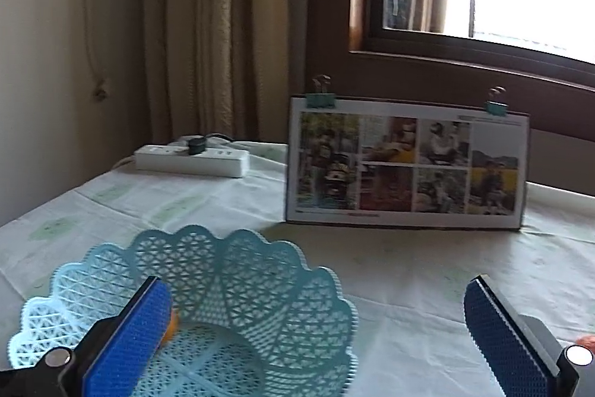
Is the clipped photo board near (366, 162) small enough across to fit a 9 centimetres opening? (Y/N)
N
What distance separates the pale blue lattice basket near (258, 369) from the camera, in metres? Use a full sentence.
Looking through the camera, the pale blue lattice basket near (258, 369) is about 0.220 metres away.
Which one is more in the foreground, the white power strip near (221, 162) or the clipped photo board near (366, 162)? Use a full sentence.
Checking the white power strip near (221, 162) against the clipped photo board near (366, 162), the one with less depth is the clipped photo board.
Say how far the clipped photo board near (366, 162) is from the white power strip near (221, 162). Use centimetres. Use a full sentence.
The white power strip near (221, 162) lies at a distance from the clipped photo board near (366, 162) of about 22.9 centimetres.
